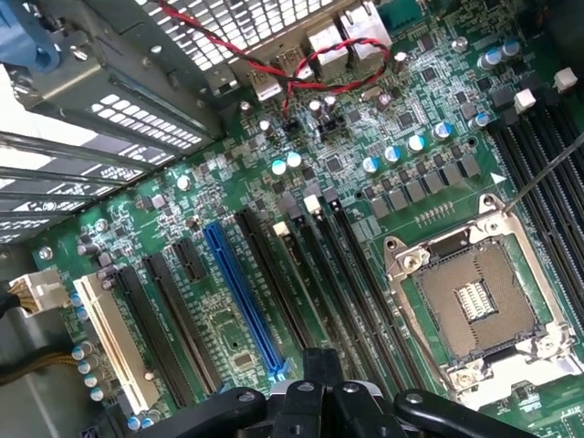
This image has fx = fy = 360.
In this picture, how far from the camera is the surface at [41, 103] in centimetres? Roughly is fine.
10 centimeters.
From the camera, how far is the surface at [181, 421] in centimetres? Roughly is fine.
8 centimeters.
I want to know how far the surface at [158, 189] is from the camera. Answer in centimetres. Roughly is fine.
21 centimeters.
Camera-to-surface at [375, 337] range in centimetres? Roughly is fine.
20 centimeters.
